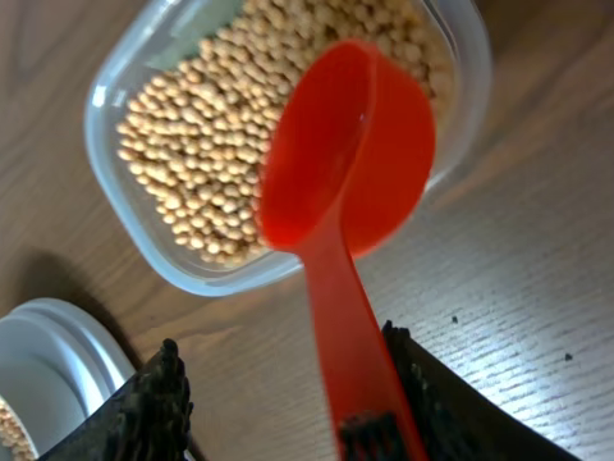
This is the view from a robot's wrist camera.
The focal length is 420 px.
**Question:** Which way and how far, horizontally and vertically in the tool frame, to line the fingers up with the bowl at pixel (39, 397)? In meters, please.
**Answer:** 0.153 meters left and 0.143 meters down.

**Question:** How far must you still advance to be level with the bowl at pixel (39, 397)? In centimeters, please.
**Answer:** Around 12.7 centimeters.

